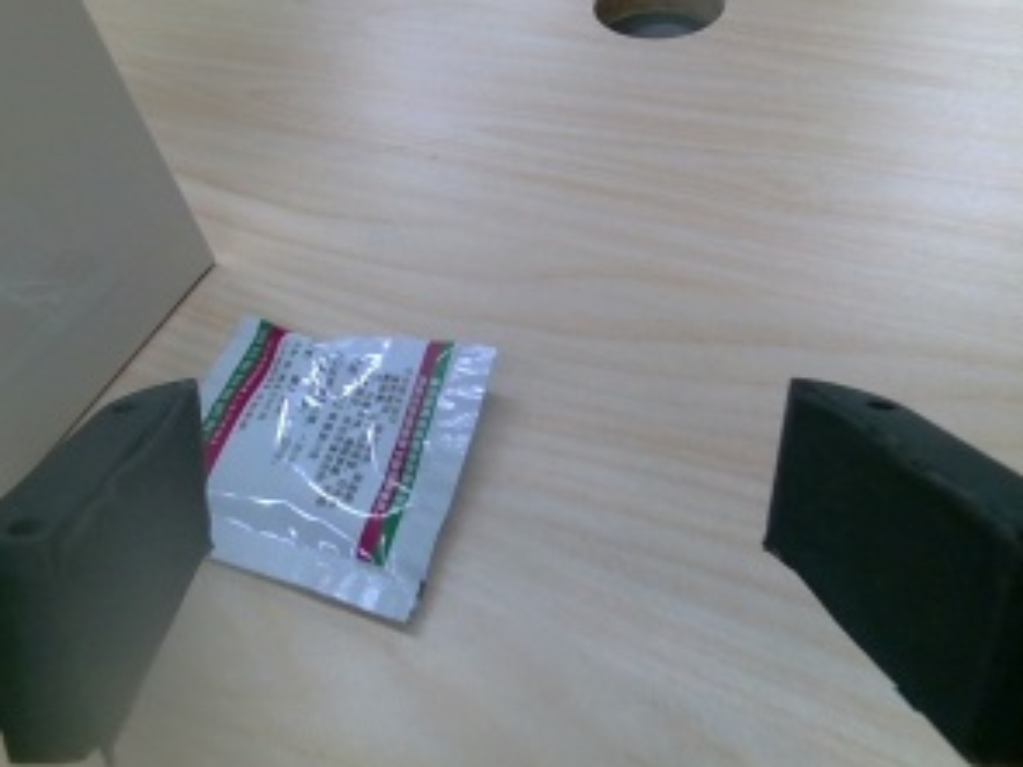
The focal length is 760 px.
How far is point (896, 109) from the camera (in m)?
0.237
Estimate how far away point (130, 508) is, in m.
0.078
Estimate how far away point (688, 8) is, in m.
0.305
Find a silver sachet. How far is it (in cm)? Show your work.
Location: (345, 463)
Edges: (284, 581), (361, 337)
Span in pixels = sqrt((361 - 284)^2 + (581 - 337)^2) = 256 px
Physical span: about 6.7 cm
Depth = focal length * physical span / span in pixels = 760 * 6.7 / 256 = 19.9 cm
